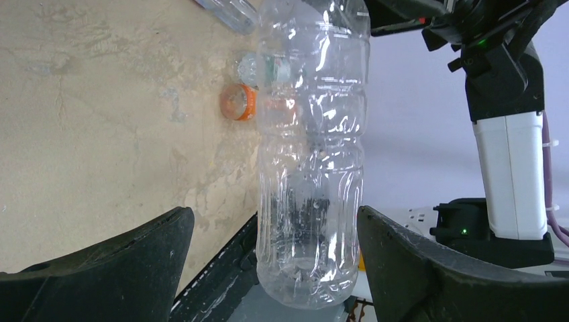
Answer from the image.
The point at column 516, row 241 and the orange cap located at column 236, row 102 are 452 mm apart.
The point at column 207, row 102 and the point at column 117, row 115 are 158 mm apart.
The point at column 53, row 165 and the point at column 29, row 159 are 21 mm apart.
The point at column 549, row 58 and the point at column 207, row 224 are 701 mm apart.
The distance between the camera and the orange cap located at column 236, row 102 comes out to 510 mm.
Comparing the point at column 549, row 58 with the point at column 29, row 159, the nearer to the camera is the point at column 29, row 159.
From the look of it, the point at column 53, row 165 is 324 mm from the camera.
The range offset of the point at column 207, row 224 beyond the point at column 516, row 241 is 155 mm.
